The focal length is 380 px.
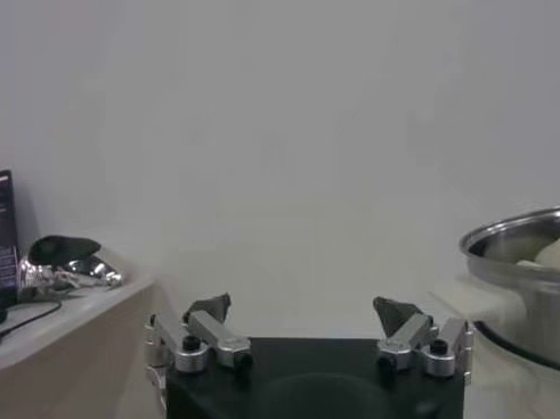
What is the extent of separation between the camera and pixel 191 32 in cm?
66.4

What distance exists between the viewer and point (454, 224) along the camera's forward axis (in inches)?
24.51

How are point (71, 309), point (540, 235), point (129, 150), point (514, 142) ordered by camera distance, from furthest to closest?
point (129, 150)
point (514, 142)
point (71, 309)
point (540, 235)

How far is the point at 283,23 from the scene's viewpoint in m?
0.638

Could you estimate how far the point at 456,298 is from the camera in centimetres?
29.3

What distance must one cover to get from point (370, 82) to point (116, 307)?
0.618 m

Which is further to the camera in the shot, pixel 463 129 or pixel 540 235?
pixel 463 129

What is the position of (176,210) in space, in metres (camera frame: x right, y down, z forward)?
(-0.189, 0.001, 0.690)

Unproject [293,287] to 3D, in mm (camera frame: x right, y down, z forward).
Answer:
(25, 139, 668)

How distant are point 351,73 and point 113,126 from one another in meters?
0.440

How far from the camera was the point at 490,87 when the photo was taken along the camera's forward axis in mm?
599

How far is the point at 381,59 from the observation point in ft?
2.031

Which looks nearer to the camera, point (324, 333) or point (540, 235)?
point (540, 235)

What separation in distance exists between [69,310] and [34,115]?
1.334 feet

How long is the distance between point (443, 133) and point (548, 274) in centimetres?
42.3

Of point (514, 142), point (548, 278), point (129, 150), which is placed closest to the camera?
point (548, 278)

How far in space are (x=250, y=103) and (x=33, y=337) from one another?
0.463 meters

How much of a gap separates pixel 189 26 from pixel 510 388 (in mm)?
686

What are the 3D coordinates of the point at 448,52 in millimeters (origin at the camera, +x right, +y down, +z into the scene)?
(276, -256, 604)

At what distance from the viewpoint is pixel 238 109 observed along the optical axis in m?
0.660

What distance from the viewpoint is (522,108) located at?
1.955 ft

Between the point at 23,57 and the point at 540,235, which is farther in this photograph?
the point at 23,57

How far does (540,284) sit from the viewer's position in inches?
9.61
